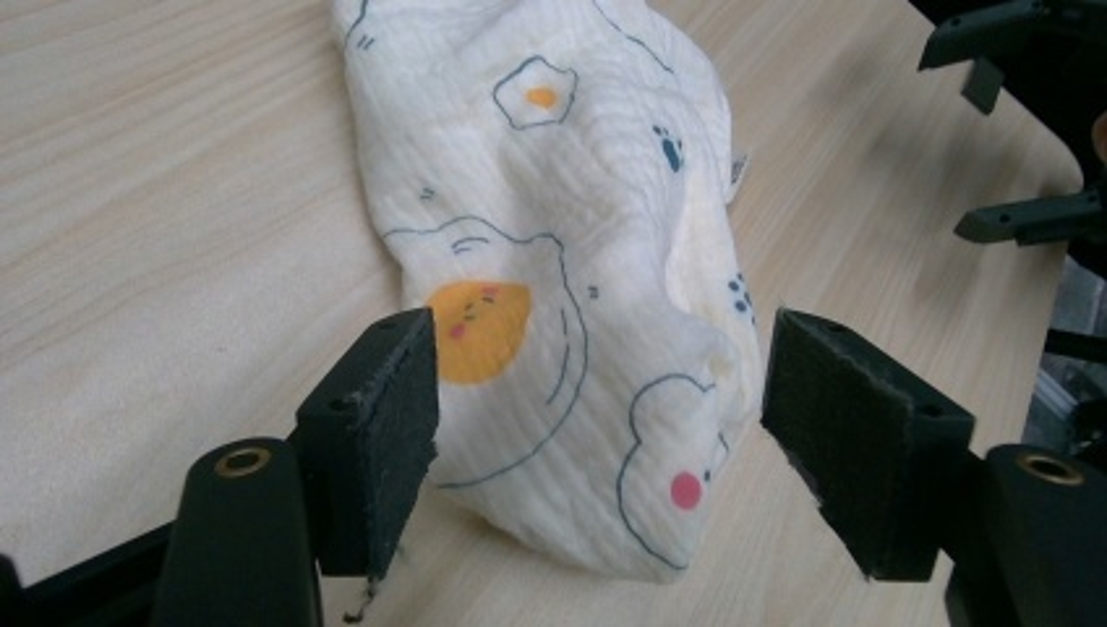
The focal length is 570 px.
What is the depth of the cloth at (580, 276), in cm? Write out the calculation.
Real size: about 10.0 cm
Endpoints: (412, 307), (733, 249)
Apparent size = sqrt((733 - 412)^2 + (307 - 249)^2) = 326 px
Distance = focal length * real size / apparent size = 570 * 10.0 / 326 = 17.5 cm
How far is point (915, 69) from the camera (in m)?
0.32
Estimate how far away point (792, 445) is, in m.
0.09
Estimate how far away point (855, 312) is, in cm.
23.3
